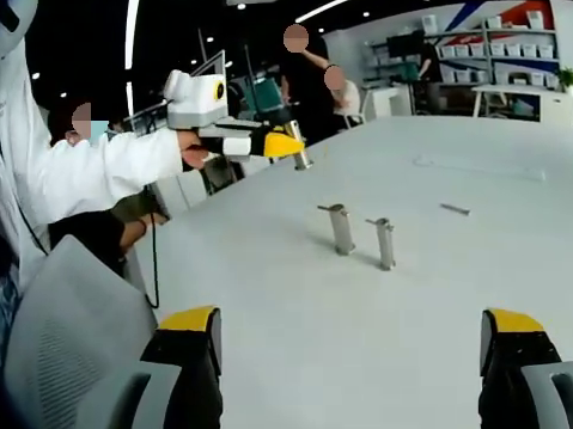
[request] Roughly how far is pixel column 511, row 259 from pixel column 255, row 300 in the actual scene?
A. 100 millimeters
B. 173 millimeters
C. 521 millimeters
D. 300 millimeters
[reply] D. 300 millimeters
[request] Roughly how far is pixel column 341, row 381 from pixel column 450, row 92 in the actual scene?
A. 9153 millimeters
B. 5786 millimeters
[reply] B. 5786 millimeters
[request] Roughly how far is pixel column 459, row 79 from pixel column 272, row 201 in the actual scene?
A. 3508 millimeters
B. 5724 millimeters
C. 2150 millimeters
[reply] B. 5724 millimeters
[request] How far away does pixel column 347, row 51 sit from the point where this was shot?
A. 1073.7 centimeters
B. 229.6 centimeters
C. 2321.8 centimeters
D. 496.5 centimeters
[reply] D. 496.5 centimeters
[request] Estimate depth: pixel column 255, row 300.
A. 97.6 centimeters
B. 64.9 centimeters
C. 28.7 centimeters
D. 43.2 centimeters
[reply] C. 28.7 centimeters
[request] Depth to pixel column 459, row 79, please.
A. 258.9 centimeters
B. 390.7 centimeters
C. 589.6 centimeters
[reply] B. 390.7 centimeters
